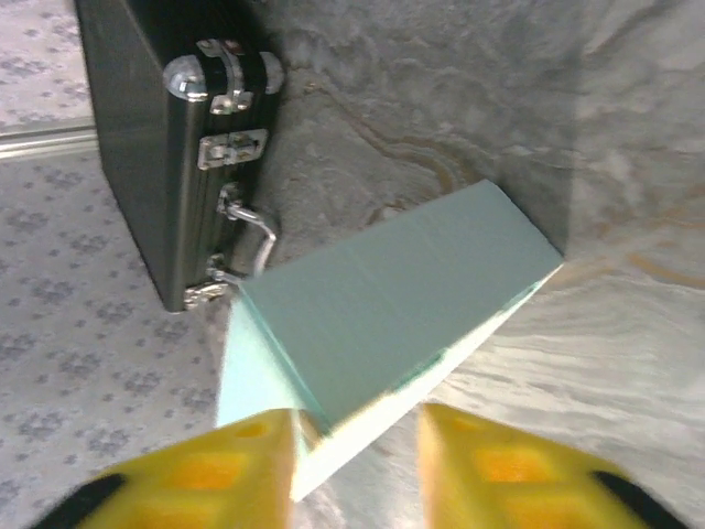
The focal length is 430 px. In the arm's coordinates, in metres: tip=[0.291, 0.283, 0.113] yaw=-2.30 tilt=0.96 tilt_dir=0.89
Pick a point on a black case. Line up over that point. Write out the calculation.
Black case: at (187, 74)
Going straight down, the gripper lands at: (358, 427)
Error right in the image: about -0.177 m
Error up in the image: about 0.062 m
Image right, in the arm's axes = (cos(yaw), sin(yaw)) = (cos(-2.30), sin(-2.30)) = (-0.666, -0.746)
Image up, in the arm's axes = (-sin(yaw), cos(yaw)) = (0.746, -0.666)
Move = error right * image right + error up * image up = -0.177 * (-0.666, -0.746) + 0.062 * (0.746, -0.666) = (0.164, 0.091) m
Target = tip + move = (0.291, 0.283) + (0.164, 0.091) = (0.455, 0.374) m
Length of the move = sqrt(0.164^2 + 0.091^2) = 0.188 m
Lined up to begin with (within 0.02 m)? 0.188 >= 0.02, so no
